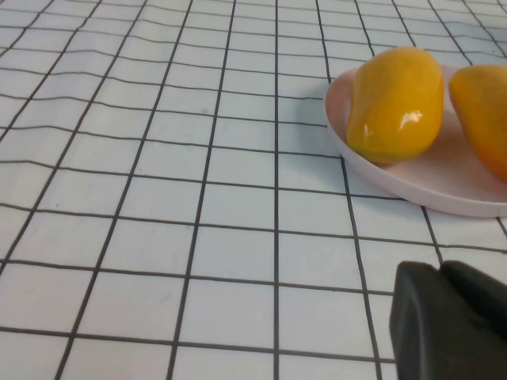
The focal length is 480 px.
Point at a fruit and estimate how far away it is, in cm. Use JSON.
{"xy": [397, 108], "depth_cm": 30.5}
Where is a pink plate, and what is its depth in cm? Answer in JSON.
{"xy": [446, 180], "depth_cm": 33.7}
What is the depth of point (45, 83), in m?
0.402
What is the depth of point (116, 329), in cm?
23.8
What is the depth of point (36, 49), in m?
0.445
